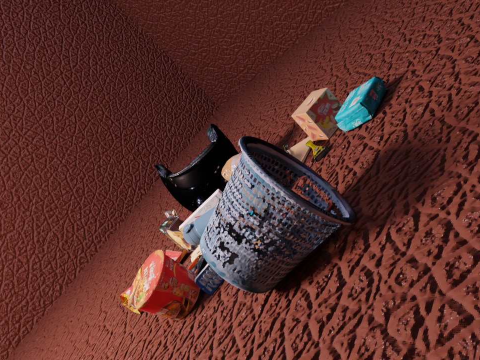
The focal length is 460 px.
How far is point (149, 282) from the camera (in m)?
1.266
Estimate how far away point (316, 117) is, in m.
1.131
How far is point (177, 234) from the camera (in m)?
1.300
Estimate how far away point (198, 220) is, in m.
1.245
